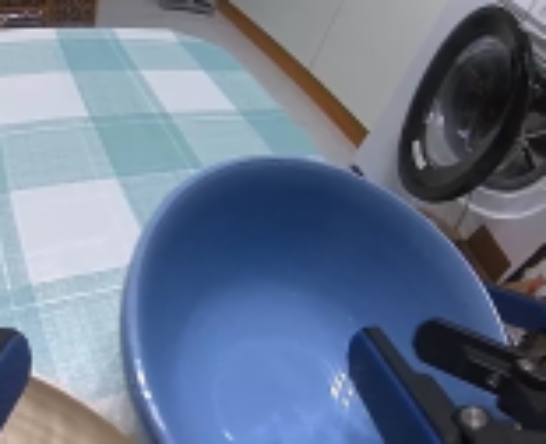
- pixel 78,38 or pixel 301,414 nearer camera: pixel 301,414
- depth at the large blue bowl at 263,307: 0.210 m
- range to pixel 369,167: 1.257 m
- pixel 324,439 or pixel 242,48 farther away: pixel 242,48
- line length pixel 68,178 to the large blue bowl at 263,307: 0.159 m
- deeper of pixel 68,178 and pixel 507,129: pixel 507,129
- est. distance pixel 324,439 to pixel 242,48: 1.720 m
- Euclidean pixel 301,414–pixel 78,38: 0.421 m
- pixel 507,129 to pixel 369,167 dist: 0.636 m
